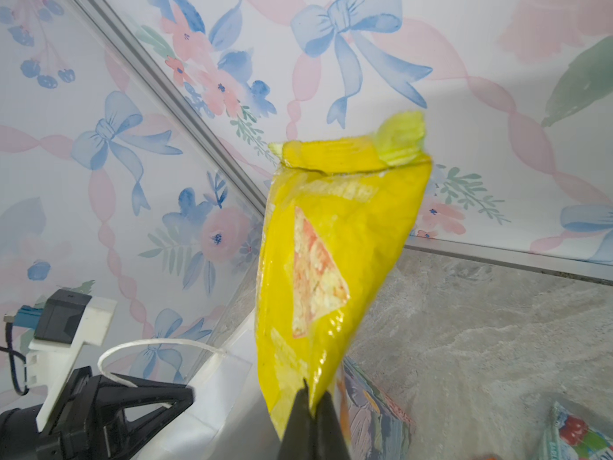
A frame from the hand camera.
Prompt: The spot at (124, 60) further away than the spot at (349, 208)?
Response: yes

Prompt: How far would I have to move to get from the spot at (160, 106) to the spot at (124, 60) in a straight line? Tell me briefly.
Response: Close to 8.7 centimetres.

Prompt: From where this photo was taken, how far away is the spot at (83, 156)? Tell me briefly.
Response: Roughly 52.1 centimetres from the viewpoint.

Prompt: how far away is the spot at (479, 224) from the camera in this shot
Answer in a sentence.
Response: The spot at (479, 224) sits about 47.5 centimetres away.

